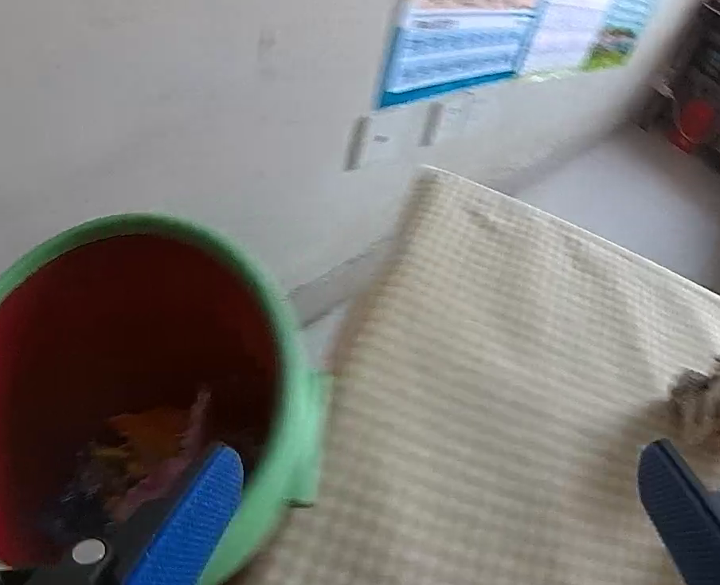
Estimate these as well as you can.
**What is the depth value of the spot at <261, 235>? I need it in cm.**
65.6 cm

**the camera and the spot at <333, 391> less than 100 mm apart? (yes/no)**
No

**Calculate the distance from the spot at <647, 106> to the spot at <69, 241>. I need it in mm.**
2401 mm

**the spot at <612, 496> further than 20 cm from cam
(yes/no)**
Yes

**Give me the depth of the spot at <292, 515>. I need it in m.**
0.231 m

